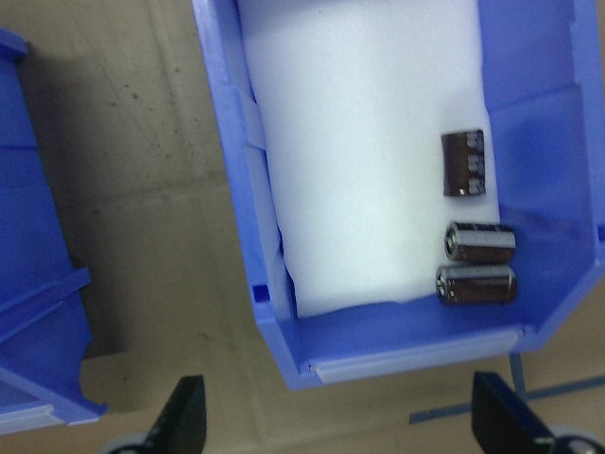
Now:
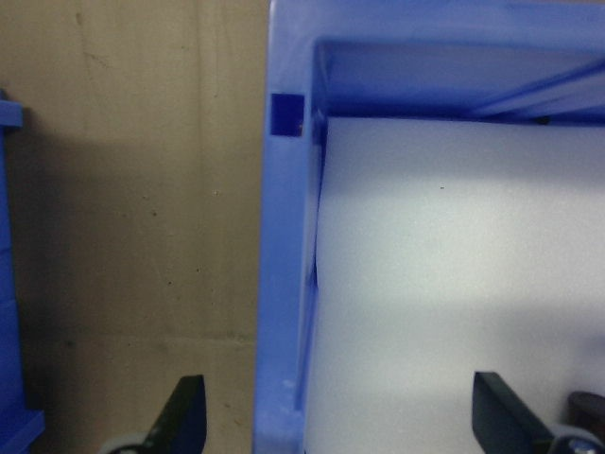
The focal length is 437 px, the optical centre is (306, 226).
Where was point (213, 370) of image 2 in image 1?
[204, 205]
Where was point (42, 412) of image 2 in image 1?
[86, 268]
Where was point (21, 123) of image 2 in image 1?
[26, 51]
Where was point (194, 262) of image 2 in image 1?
[171, 125]
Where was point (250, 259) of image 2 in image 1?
[210, 112]
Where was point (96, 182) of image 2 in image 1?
[88, 83]
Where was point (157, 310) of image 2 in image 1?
[153, 168]
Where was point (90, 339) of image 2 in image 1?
[109, 203]
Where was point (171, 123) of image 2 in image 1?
[131, 27]
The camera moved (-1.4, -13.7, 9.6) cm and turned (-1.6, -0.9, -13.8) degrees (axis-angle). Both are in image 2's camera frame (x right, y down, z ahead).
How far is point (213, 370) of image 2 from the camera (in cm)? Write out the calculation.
Match in image 1: (204, 205)
Lens distortion: small
Without the rotation = (204, 205) rotated by (1.6, 0.9, 13.8) degrees = (220, 170)
Shift in y = 170 - 370 = -200 px
Pixels from centre = 170 - 226 = -56 px
Depth = (focal length * move down - pixels from centre * move ahead) / shift = (437 * (-13.7) - (-56) * 9.6) / (-200) = (-5986.9 - (-537.6)) / (-200) = -5449.3 / (-200) = 27.2 cm
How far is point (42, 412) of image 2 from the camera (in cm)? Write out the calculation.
Match in image 1: (86, 268)
Lens distortion: small
Without the rotation = (86, 268) rotated by (1.6, 0.9, 13.8) degrees = (92, 203)
Shift in y = 203 - 412 = -209 px
Pixels from centre = 203 - 226 = -23 px
Depth = (focal length * move down - pixels from centre * move ahead) / shift = (437 * (-13.7) - (-23) * 9.6) / (-209) = (-5986.9 - (-220.8)) / (-209) = -5766.1 / (-209) = 27.6 cm
